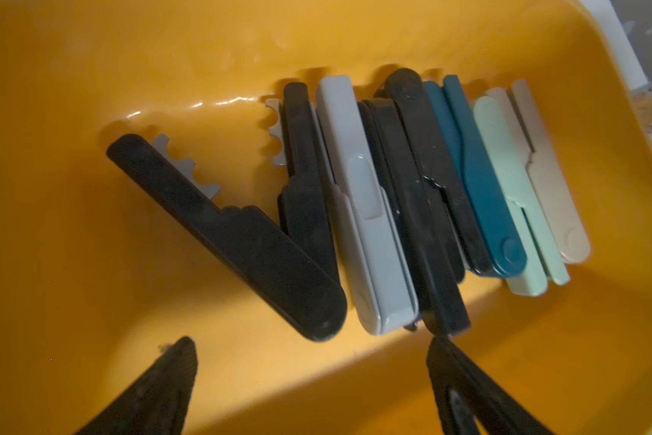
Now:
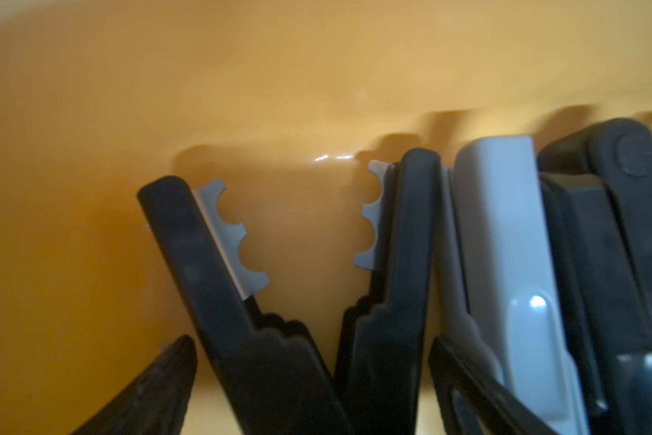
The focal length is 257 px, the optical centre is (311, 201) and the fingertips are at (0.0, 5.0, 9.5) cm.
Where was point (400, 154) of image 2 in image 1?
[282, 89]
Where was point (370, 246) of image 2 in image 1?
[280, 150]
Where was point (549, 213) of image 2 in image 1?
[365, 117]
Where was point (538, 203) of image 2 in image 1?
[357, 110]
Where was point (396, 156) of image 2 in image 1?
[281, 92]
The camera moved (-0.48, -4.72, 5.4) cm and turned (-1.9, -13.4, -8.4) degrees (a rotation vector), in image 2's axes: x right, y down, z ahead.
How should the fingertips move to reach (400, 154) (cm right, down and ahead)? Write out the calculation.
Match in image 1: (282, 89)
Lens distortion: small, but non-square pixels can throw off triangulation
Depth ≈ 11.3 cm
Right of the camera ≈ 3.9 cm
Down from the camera ≈ -1.9 cm
Offset = (right, down, depth) - fingertips = (3.9, -1.9, 11.3) - (0.0, 5.0, 9.5) = (3.9, -6.9, 1.8) cm
Between the fingers? no
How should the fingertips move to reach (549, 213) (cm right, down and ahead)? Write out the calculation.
Match in image 1: (365, 117)
Lens distortion: small
With the camera's turn undone = (365, 117) rotated by (1.9, 13.4, 8.4) degrees = (447, 114)
Disparity in x = 447 - 549 = -102 px
Pixels from centre = 447 - 311 = 136 px
Depth = (focal length · move right - pixels from centre · move ahead) / disparity = (257 · (-0.48) - 136 · 5.4) / (-102) = (-123.36 - 734.4) / (-102) = -857.76 / (-102) = 8.4 cm
Right of the camera = (x - centre x) · depth / focal length = (549 - 311) · 8.4 / 257 = 7.8 cm
Down from the camera = (y - centre y) · depth / focal length = (213 - 201) · 8.4 / 257 = 0.4 cm
Offset = (right, down, depth) - fingertips = (7.8, 0.4, 8.4) - (0.0, 5.0, 9.5) = (7.8, -4.6, -1.1) cm
Between the fingers? no
